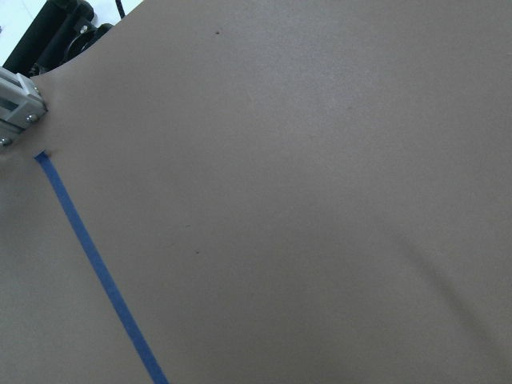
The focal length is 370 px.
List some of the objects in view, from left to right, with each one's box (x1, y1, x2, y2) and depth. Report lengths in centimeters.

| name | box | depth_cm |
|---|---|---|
| silver metal bracket | [0, 67, 47, 151] | 30.7 |
| blue tape strip | [34, 152, 169, 384] | 27.6 |

